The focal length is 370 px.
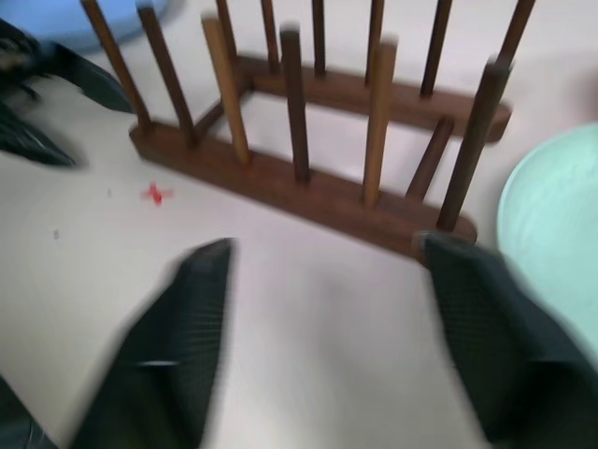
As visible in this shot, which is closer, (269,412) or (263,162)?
(269,412)

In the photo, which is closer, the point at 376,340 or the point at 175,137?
the point at 376,340

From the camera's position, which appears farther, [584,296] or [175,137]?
[175,137]

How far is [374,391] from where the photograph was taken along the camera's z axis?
15.0 cm

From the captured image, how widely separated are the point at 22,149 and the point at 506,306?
0.280 metres

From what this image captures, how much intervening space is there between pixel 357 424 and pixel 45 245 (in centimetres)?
19.7

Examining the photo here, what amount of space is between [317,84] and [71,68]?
0.609ft

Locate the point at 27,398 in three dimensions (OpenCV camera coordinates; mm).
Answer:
(-119, 78, 162)

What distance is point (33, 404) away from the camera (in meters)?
0.160

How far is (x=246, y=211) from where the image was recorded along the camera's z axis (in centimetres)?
21.8

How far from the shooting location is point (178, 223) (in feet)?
0.712

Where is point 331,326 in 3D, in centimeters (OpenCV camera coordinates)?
(1.7, 4.7, 16.9)

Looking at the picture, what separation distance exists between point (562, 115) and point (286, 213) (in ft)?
0.631

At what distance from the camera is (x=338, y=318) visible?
0.562 ft

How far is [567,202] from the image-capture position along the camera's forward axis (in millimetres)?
187

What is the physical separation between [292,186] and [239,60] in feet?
0.482

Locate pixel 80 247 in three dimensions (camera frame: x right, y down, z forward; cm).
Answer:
(-12.3, 1.4, 21.2)

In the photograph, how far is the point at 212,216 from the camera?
0.715 ft

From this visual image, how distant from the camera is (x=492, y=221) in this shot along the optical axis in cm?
19.6

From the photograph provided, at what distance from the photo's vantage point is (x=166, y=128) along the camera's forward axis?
23.8 cm
